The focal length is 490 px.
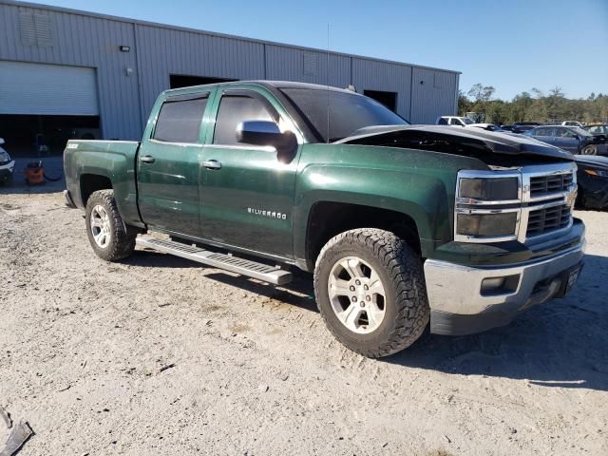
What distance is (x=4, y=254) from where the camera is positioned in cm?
629

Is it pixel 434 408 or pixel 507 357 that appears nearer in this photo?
pixel 434 408

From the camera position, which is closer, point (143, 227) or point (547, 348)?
point (547, 348)

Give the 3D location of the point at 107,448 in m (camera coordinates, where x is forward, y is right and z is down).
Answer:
(2.50, -1.01, 1.13)

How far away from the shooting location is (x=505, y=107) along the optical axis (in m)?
69.2

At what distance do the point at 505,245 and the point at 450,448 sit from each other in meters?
1.21

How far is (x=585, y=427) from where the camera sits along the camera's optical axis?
8.77ft

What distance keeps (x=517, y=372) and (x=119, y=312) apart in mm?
3283

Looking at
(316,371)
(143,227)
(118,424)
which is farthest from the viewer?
(143,227)

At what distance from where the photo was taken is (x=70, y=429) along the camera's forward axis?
2.65 metres

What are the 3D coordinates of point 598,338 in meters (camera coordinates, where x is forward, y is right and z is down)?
(3.76, 2.27, 0.85)

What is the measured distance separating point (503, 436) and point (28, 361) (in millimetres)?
3132

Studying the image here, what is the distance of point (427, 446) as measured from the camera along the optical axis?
8.27 feet

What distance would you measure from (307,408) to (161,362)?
1164 mm

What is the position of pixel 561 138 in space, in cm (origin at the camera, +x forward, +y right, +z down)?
(1736, 920, -320)

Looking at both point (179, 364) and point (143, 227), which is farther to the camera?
point (143, 227)

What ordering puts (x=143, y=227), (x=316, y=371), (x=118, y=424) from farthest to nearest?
1. (x=143, y=227)
2. (x=316, y=371)
3. (x=118, y=424)

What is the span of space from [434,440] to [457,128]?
7.27ft

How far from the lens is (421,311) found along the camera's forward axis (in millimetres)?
3166

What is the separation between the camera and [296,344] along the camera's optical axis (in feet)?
12.2

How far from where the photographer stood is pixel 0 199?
11.2m

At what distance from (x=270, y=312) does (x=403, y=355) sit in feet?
4.34

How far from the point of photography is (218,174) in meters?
4.28
